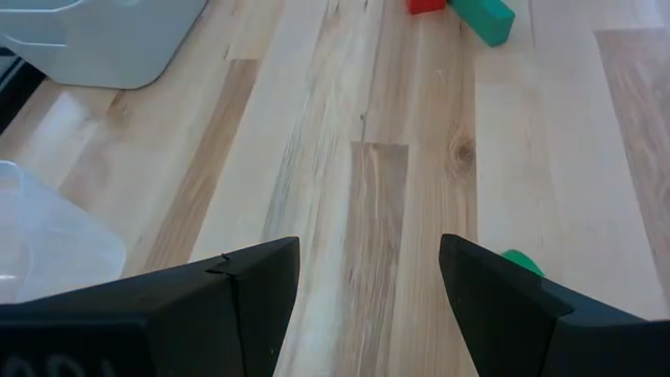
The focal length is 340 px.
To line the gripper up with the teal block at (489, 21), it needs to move 104 mm to the right.
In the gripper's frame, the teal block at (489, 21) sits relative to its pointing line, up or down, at 90 mm up.
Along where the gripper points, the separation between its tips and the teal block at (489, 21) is 188 mm.
